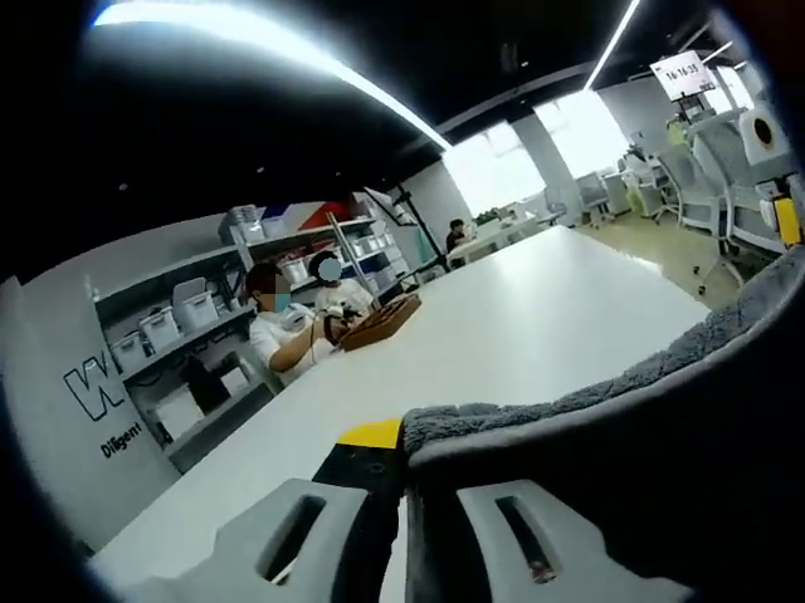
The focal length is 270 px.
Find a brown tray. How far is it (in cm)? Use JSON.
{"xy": [384, 323], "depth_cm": 94.8}
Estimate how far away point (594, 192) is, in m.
3.90
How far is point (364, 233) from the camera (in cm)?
485.9
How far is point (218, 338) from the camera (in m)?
2.24
